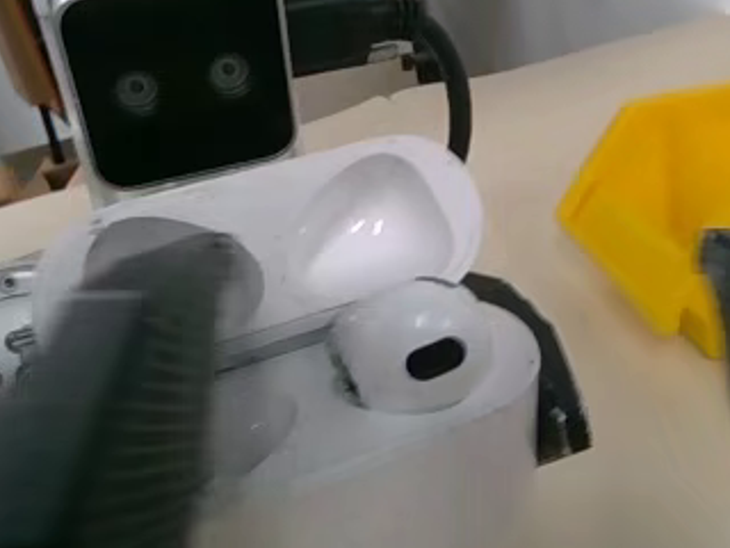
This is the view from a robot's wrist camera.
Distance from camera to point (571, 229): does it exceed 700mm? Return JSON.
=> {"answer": false}
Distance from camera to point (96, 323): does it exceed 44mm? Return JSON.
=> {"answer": true}
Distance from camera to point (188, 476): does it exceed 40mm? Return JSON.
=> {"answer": true}
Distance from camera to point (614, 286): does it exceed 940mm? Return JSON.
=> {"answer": false}
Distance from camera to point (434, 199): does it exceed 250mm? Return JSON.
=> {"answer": false}
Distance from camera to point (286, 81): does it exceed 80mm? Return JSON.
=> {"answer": true}
